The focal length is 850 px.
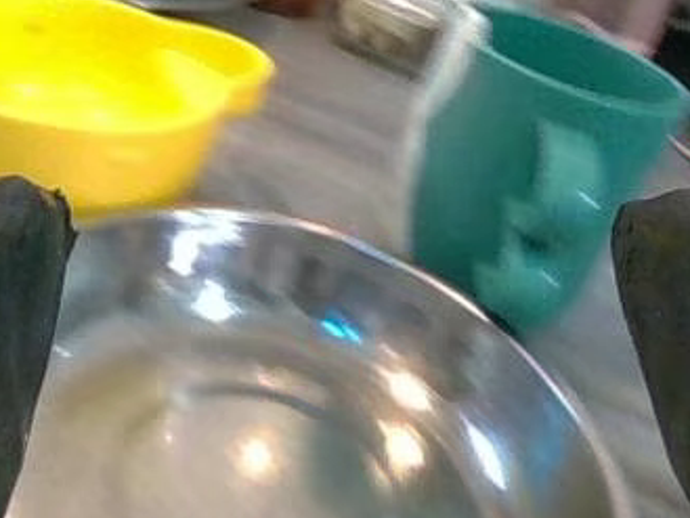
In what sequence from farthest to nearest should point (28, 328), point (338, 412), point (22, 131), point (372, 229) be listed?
point (372, 229) → point (338, 412) → point (22, 131) → point (28, 328)

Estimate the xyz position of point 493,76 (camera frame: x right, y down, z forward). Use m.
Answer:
(0.043, -0.054, 0.249)

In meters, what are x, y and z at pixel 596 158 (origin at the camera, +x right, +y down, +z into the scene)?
(0.069, -0.028, 0.239)

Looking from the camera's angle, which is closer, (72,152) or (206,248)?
(72,152)

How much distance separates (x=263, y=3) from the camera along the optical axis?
0.520 m

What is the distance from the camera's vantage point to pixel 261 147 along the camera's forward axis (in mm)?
364

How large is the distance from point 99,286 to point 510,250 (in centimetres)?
11.9

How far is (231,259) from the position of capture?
0.247 metres

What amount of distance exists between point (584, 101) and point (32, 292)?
0.185 metres

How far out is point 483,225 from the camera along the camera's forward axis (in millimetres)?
262

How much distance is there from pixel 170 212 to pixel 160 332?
3.3cm

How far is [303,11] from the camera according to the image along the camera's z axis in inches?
20.85

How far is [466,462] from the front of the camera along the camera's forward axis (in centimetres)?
22.6

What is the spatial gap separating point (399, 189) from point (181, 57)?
0.298ft

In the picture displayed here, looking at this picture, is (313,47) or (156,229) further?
(313,47)

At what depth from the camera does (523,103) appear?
0.800 ft

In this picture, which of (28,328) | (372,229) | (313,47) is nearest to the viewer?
(28,328)

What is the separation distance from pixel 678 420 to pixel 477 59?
0.181 metres

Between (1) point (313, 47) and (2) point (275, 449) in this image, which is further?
(1) point (313, 47)

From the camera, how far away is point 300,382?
240 millimetres

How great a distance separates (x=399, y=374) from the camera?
0.244 metres

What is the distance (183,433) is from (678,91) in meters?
0.188

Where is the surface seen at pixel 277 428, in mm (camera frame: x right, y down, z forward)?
(-18, 44, 228)
